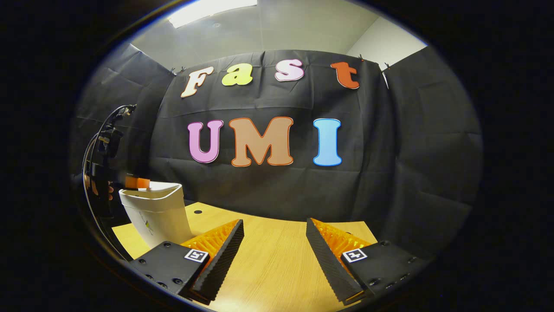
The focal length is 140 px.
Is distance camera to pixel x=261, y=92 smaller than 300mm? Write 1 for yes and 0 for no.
0
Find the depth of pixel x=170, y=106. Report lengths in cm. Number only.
87.4
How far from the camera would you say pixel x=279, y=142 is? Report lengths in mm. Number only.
769
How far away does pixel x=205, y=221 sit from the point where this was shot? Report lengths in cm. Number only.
65.9
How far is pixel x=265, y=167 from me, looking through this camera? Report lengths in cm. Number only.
80.6
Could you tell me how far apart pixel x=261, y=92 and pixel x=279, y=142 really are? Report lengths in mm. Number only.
385
